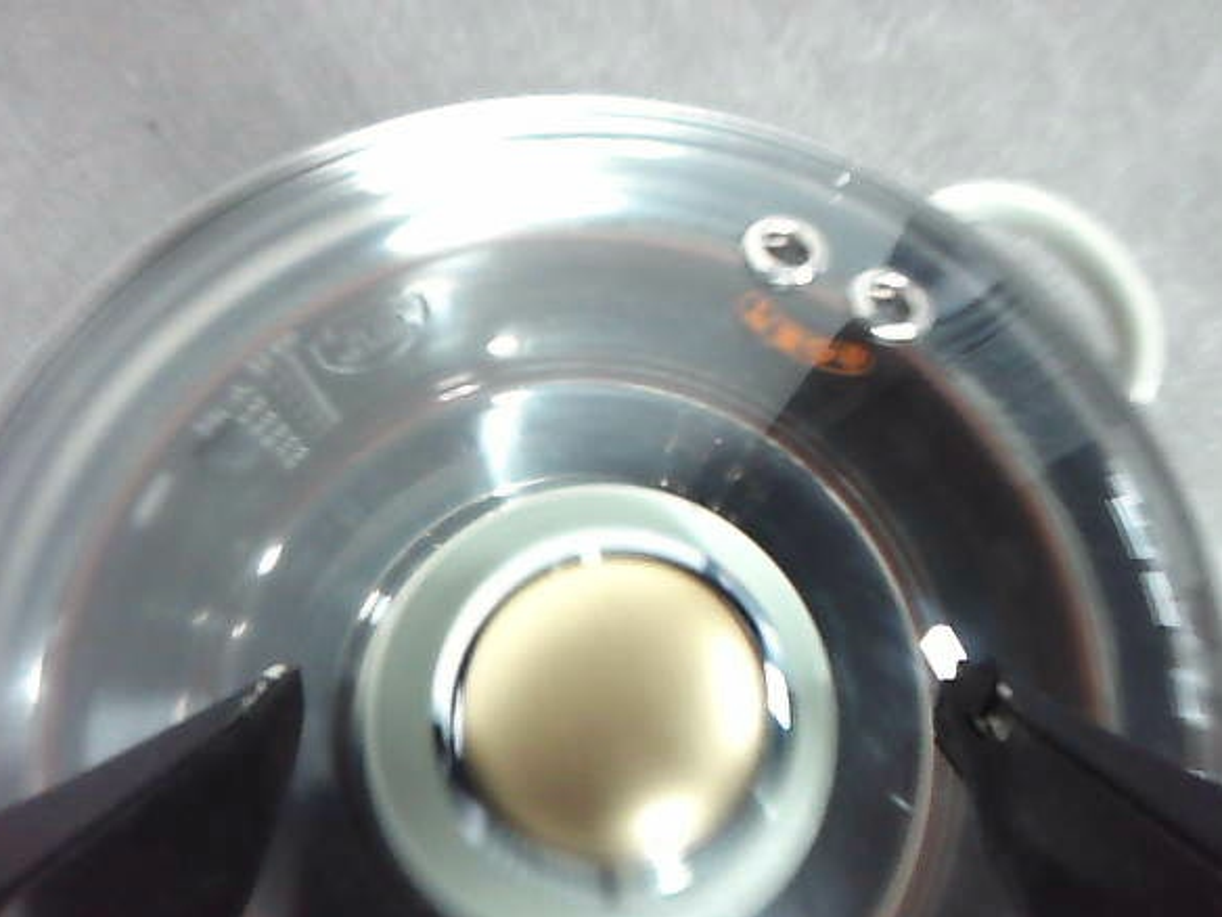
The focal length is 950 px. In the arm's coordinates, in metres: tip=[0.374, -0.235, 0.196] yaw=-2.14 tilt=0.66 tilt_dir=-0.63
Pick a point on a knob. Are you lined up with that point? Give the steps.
Knob: pixel (607, 710)
Spot straight below the gripper: (626, 695)
Error right in the image ≈ -0.003 m
Error up in the image ≈ -0.003 m
Image right, in the arm's axes = (cos(yaw), sin(yaw)) = (cos(-2.14), sin(-2.14)) = (-0.539, -0.842)
Image up, in the arm's axes = (-sin(yaw), cos(yaw)) = (0.842, -0.539)
Move = error right · image right + error up · image up = -0.003 · (-0.539, -0.842) + (-0.003) · (0.842, -0.539) = (-0.001, 0.004) m
Goal = tip + move = (0.374, -0.235) + (-0.001, 0.004) = (0.373, -0.231) m
Length of the move = √((-0.001)² + 0.004²) = 0.004 m
Lined up (within 0.02 m)? 0.004 < 0.02, so yes
